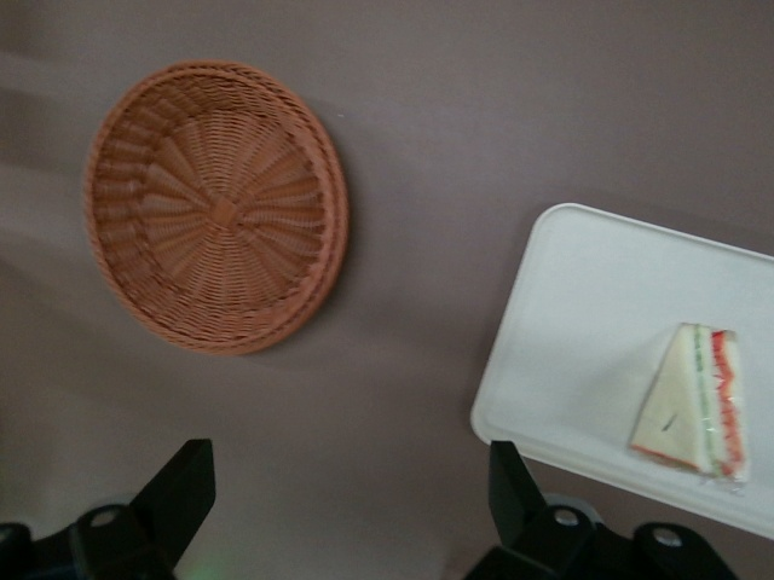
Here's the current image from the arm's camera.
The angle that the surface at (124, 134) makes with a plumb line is 28 deg.
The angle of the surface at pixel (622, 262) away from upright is 90 deg.
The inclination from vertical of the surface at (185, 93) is 30 deg.
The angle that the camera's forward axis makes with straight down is 13 deg.
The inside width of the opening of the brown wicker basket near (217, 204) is 27.1 cm.
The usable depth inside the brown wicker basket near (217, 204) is 4.8 cm.
